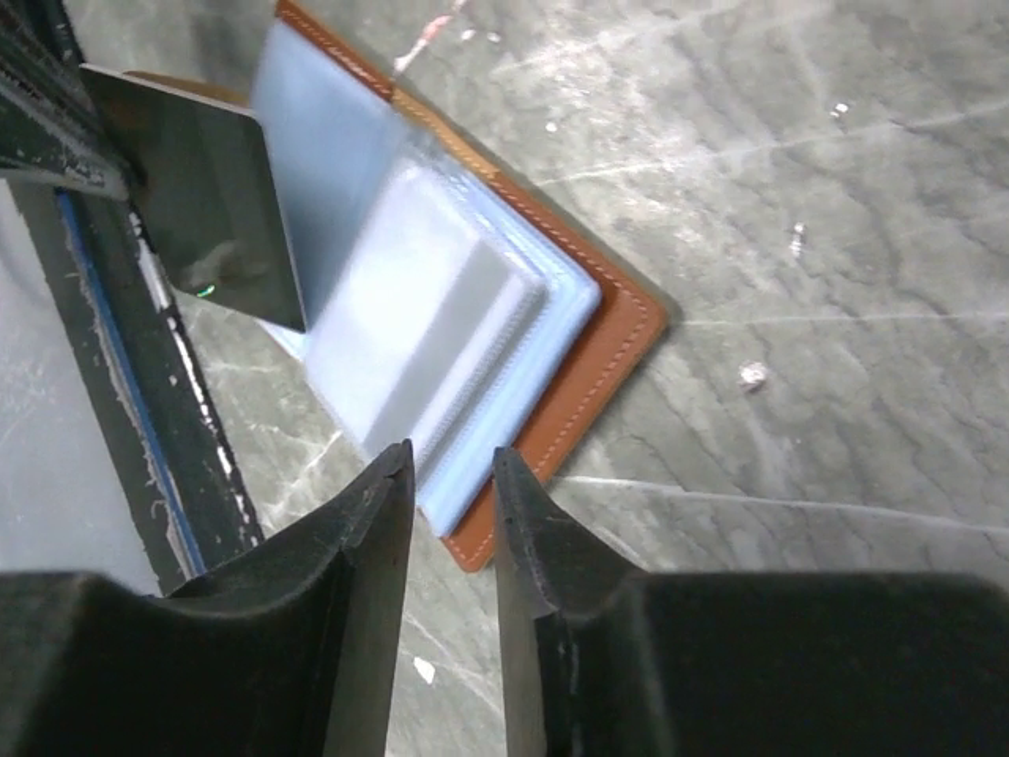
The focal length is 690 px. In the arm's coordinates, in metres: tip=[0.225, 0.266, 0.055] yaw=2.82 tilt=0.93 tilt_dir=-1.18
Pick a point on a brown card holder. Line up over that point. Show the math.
Brown card holder: pixel (628, 322)
Spot straight below the gripper: (546, 425)
Offset right in the picture ≈ 0.021 m
Offset up in the picture ≈ 0.028 m
Picture right, in the arm's axes = (cos(yaw), sin(yaw)) = (cos(2.82), sin(2.82)) = (-0.949, 0.316)
Picture up, in the arm's axes = (-sin(yaw), cos(yaw)) = (-0.316, -0.949)
Move = offset right × picture right + offset up × picture up = 0.021 × (-0.949, 0.316) + 0.028 × (-0.316, -0.949) = (-0.029, -0.020) m
Target = tip + move = (0.225, 0.266) + (-0.029, -0.020) = (0.196, 0.246) m
Length of the move = √((-0.029)² + (-0.020)²) = 0.035 m
Lined up to begin with (within 0.02 m)? 0.035 ≥ 0.02, so no
